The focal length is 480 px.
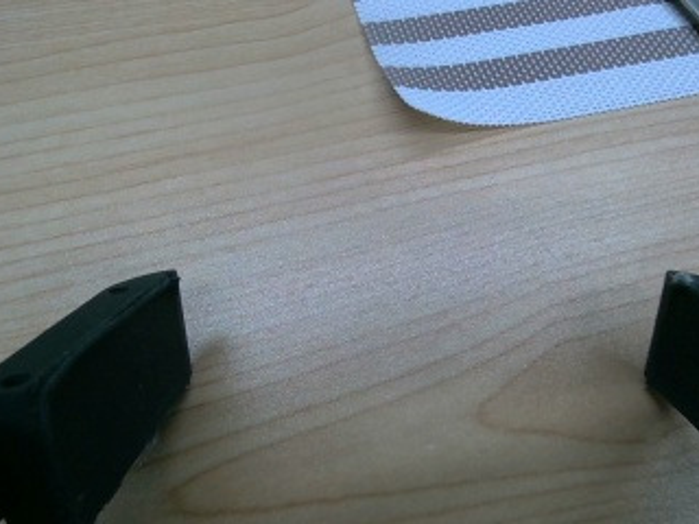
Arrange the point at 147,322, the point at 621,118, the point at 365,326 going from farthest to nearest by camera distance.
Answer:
the point at 621,118
the point at 365,326
the point at 147,322

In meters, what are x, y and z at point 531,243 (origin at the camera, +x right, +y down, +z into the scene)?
(0.043, -0.004, 0.109)

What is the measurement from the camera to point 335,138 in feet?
0.41

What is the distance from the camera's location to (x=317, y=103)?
0.13 m

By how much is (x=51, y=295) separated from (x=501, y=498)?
10.4 cm

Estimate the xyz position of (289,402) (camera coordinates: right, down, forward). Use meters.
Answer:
(-0.012, 0.028, 0.095)

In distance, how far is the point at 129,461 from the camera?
0.231ft

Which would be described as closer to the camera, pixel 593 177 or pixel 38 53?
pixel 593 177

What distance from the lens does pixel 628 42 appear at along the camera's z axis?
135mm

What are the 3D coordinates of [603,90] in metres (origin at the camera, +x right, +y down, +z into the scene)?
(0.071, -0.048, 0.128)

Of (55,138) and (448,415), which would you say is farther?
(55,138)

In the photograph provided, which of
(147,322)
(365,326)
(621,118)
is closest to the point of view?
(147,322)

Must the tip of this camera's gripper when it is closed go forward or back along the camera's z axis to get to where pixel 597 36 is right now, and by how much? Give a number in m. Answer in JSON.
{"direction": "forward", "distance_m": 0.024}

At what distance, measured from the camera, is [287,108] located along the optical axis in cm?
13.0

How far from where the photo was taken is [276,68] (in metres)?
0.14

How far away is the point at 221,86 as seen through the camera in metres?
0.13

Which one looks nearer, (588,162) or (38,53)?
(588,162)

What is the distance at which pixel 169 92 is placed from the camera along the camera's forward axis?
0.438 feet

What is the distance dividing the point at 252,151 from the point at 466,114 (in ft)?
0.18

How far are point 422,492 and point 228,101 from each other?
0.11 m

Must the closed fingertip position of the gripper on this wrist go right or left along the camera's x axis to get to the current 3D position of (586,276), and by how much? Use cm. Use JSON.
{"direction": "right", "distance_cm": 3.9}

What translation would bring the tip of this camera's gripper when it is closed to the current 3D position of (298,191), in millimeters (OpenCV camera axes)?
(-27, -25, 5)

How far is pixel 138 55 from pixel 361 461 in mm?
127

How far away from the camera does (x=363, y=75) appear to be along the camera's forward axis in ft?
0.44

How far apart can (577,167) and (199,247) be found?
0.10 metres

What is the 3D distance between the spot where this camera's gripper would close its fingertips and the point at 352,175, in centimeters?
3.3

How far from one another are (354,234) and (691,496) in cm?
8.4
